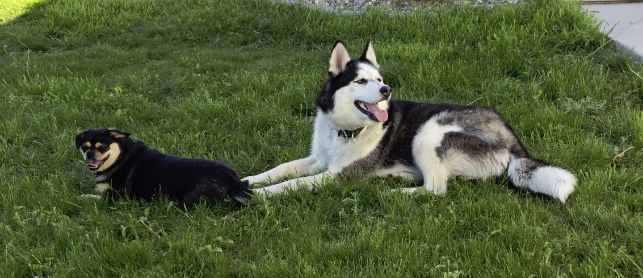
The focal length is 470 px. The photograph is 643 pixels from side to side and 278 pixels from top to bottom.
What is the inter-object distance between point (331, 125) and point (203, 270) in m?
1.61

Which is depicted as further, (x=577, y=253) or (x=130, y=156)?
(x=130, y=156)

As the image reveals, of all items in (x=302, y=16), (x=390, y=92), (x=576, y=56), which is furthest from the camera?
(x=302, y=16)

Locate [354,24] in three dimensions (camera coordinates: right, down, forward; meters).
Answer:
(0.48, -1.66, 6.81)

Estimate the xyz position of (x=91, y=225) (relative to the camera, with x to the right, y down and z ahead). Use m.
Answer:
(-1.49, 0.56, 3.06)

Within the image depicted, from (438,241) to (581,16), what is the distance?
14.9 ft

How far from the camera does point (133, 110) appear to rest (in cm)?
512

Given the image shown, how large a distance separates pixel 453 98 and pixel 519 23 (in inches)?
75.0

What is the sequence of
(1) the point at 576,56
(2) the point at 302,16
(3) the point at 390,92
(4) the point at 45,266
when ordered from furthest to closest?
(2) the point at 302,16 → (1) the point at 576,56 → (3) the point at 390,92 → (4) the point at 45,266

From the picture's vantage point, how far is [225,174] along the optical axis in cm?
334

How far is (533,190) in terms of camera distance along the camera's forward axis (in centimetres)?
322

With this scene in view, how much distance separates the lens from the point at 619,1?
6539 mm

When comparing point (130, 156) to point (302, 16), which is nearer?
point (130, 156)

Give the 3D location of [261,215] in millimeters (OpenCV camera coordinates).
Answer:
(-401, 507, 3139)

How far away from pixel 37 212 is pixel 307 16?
4.97 metres

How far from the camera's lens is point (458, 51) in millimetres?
5793

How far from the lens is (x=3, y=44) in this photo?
302 inches

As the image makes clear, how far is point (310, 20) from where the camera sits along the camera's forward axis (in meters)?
7.18

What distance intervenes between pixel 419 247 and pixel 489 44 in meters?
3.82

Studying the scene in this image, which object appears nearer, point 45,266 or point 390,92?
point 45,266

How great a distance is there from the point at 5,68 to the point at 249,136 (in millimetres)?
4398

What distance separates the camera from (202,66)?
6.38m

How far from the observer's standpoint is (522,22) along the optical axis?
6.11 m
